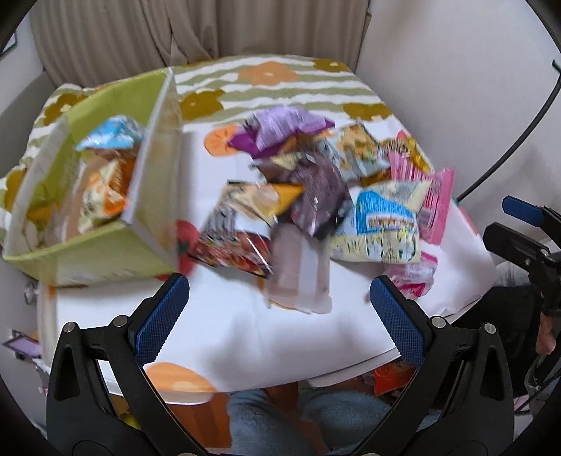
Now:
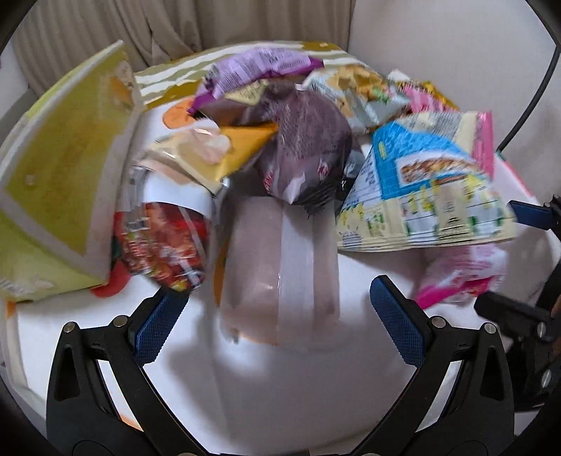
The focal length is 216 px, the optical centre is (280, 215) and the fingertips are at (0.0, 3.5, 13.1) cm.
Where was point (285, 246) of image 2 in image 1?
[303, 255]
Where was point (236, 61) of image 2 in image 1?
[274, 119]
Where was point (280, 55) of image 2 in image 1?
[305, 116]
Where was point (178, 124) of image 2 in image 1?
[219, 152]
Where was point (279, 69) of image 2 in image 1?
[303, 128]
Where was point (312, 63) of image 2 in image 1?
[326, 124]
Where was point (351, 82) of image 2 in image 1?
[352, 146]
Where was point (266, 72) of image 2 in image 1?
[294, 131]
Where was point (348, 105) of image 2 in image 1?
[347, 161]
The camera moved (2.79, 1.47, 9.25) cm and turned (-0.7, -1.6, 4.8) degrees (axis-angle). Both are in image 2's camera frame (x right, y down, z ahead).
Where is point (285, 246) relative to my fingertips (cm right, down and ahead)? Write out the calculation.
In image 1: (303, 255)
Lens distortion: small
With the camera's turn undone = (303, 255) rotated by (0.7, 1.6, -4.8) degrees = (312, 250)
Shift in x = 312 − 285 = 27 px
Pixels from centre = 312 − 280 = 32 px
Depth = (focal length × move right − pixels from centre × move ahead) / shift = (216 × 2.79 − 32 × 9.25) / 27 = (602.64 − 296) / 27 = 306.64 / 27 = 11.4 cm
Right of the camera = (x − centre x) × depth / focal length = (285 − 280) × 11.4 / 216 = 0.3 cm
Down from the camera = (y − centre y) × depth / focal length = (246 − 215) × 11.4 / 216 = 1.6 cm
Offset = (right, down, depth) − fingertips = (0.3, 1.6, 11.4) − (0.0, 3.5, 13.1) = (0.3, -1.9, -1.7) cm
Between the fingers? no
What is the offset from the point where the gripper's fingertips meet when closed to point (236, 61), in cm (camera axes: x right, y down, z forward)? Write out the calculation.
In image 1: (274, 119)
Lens distortion: too large to triangulate
Estimated depth ≈ 14.8 cm
Right of the camera ≈ -3.7 cm
Down from the camera ≈ -13.2 cm
Offset = (right, down, depth) − fingertips = (-3.7, -13.2, 14.8) − (0.0, 3.5, 13.1) = (-3.7, -16.7, 1.7) cm
Between the fingers? no
